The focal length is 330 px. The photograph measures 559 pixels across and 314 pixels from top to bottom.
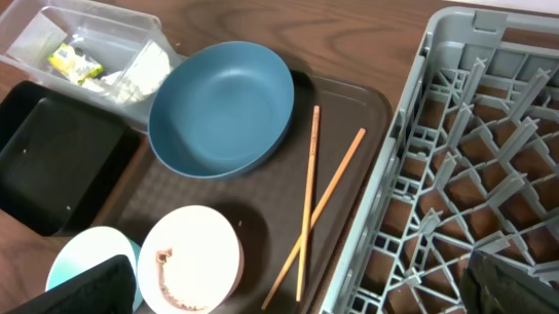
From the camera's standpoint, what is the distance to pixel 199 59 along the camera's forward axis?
0.478m

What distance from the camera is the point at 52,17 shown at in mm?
609

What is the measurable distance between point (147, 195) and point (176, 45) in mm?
264

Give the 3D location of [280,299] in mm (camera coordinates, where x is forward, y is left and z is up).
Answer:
(362, -1, -155)

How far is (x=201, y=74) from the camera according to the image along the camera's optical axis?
48.8 centimetres

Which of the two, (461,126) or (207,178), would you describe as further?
(207,178)

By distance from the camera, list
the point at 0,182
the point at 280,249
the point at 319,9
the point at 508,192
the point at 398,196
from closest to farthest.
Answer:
the point at 508,192 < the point at 398,196 < the point at 280,249 < the point at 319,9 < the point at 0,182

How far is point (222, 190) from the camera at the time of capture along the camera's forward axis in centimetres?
43.5

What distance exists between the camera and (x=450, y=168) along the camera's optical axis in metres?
0.294

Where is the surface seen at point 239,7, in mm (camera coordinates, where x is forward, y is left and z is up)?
(566, 66, 252)

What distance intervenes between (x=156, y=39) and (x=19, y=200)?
33.8cm

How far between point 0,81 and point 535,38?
0.873 meters

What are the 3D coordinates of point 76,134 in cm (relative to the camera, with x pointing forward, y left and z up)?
(54.8, 32.7, 3.6)

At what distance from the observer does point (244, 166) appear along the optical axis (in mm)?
386

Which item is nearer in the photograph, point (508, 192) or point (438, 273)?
point (508, 192)

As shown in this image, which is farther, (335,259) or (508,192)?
(335,259)

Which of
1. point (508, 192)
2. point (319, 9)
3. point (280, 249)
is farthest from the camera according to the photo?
point (319, 9)

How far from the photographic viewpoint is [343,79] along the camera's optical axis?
45.2cm

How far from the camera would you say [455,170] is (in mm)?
356

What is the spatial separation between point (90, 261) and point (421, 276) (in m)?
0.398

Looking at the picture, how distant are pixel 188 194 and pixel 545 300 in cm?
42.3

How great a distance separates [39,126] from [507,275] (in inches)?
27.19

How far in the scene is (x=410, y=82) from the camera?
0.315 metres
